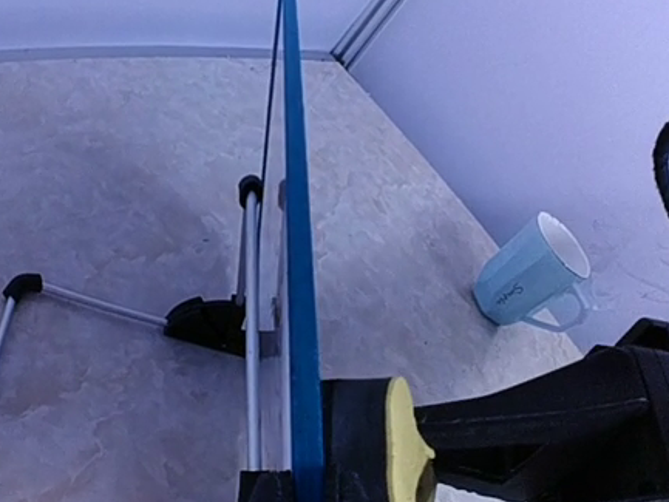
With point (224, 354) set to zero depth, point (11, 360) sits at -3.7 in.
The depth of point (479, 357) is 20.5 in.
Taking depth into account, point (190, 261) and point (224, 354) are 2.9 in apart.
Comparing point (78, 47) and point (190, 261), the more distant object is point (78, 47).
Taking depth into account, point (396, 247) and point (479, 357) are 5.4 in apart.
